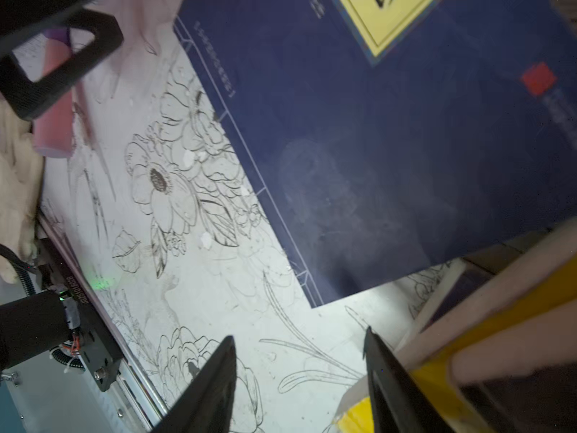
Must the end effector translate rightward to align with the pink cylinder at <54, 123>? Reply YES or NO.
NO.
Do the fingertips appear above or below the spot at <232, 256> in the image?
The fingertips appear below the spot at <232, 256> in the image.
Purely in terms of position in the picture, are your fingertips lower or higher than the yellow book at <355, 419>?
The fingertips are higher in the picture.
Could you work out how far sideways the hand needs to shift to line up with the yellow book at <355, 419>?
Approximately 24 mm right.
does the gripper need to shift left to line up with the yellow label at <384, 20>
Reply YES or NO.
NO.
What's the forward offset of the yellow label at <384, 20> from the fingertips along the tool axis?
51 mm.
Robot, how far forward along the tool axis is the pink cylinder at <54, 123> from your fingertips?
Approx. 165 mm.
